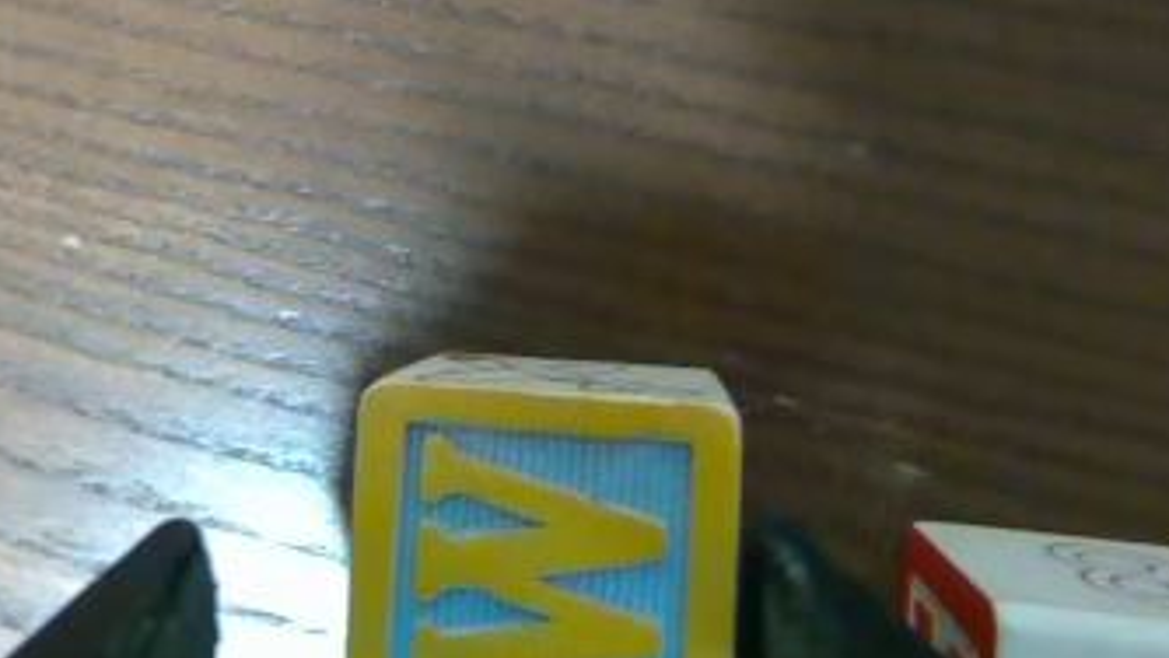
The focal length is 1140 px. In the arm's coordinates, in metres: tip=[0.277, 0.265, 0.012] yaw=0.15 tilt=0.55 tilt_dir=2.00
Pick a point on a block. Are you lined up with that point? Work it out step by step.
Block: at (547, 467)
Spot straight below the gripper: (452, 618)
Offset right in the image ≈ 0.009 m
Offset up in the image ≈ 0.014 m
Image right, in the arm's axes = (cos(yaw), sin(yaw)) = (cos(0.15), sin(0.15)) = (0.989, 0.149)
Image up, in the arm's axes = (-sin(yaw), cos(yaw)) = (-0.149, 0.989)
Move = offset right * image right + offset up * image up = 0.009 * (0.989, 0.149) + 0.014 * (-0.149, 0.989) = (0.007, 0.015) m
Goal = tip + move = (0.277, 0.265) + (0.007, 0.015) = (0.284, 0.280) m
Distance to move = sqrt(0.007^2 + 0.015^2) = 0.017 m
Lined up (within 0.02 m)? 0.017 < 0.02, so yes
